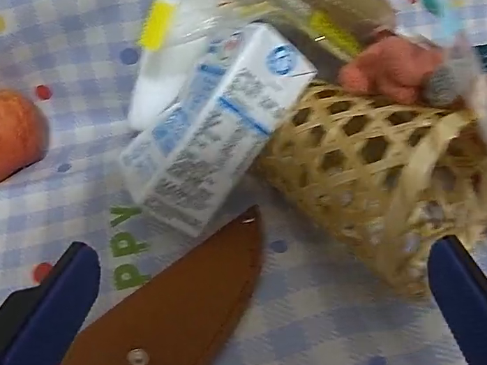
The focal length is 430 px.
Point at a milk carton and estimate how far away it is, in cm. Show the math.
Location: (184, 165)
Edges: (148, 211), (278, 32)
Size in the image = sqrt((278 - 148)^2 + (211 - 32)^2) = 221 px
True size: about 10.7 cm
Depth = focal length * true size / size in the image = 430 * 10.7 / 221 = 20.8 cm
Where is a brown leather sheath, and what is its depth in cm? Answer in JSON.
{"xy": [149, 347], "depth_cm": 17.4}
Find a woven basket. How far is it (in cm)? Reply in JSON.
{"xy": [389, 177], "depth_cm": 16.2}
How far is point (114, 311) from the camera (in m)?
0.186
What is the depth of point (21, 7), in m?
0.263
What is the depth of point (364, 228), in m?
0.168
